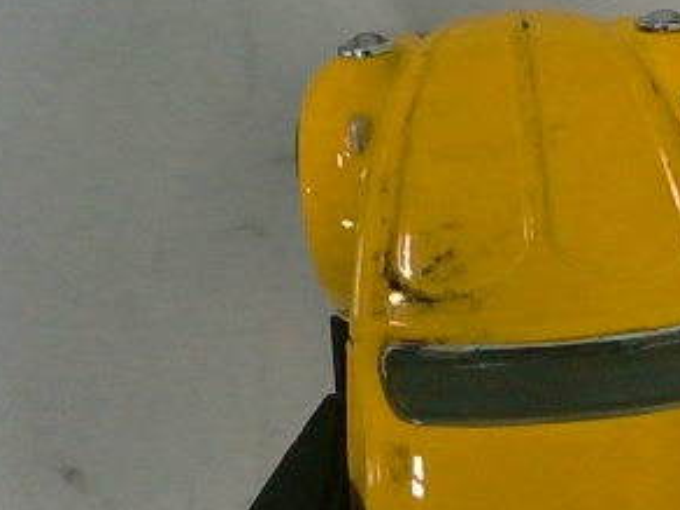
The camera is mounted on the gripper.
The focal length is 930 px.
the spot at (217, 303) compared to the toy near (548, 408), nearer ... the toy near (548, 408)
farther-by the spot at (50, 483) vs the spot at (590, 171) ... 3.0 centimetres
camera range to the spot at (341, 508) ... 8.3 centimetres
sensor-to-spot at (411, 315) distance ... 8.2 centimetres
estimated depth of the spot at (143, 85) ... 11.7 centimetres
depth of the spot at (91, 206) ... 11.7 centimetres
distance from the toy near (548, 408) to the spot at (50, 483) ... 6.5 centimetres
